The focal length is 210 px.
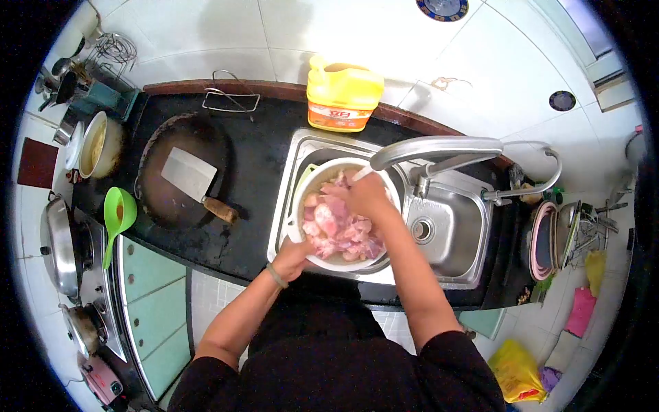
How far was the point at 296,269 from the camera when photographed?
38.0cm

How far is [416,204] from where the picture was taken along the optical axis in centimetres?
73.6

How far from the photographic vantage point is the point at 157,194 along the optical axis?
45.7 centimetres

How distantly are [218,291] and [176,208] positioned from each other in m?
0.971

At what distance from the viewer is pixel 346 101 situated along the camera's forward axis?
377mm

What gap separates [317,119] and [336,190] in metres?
0.182

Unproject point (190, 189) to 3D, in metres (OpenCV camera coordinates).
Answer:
(-0.369, -0.044, 0.461)

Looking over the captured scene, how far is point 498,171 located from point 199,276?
5.585 ft

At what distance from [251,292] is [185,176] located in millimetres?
360

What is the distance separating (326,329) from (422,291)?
400mm

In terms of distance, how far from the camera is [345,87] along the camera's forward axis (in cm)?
34.9

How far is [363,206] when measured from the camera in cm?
38.0

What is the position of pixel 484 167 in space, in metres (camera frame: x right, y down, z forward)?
(0.516, -0.131, 0.565)

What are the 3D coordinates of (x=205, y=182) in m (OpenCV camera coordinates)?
(-0.313, -0.061, 0.456)

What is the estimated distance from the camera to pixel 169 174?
1.492 ft

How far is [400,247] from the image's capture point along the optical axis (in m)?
0.327

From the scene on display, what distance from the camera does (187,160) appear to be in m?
0.458
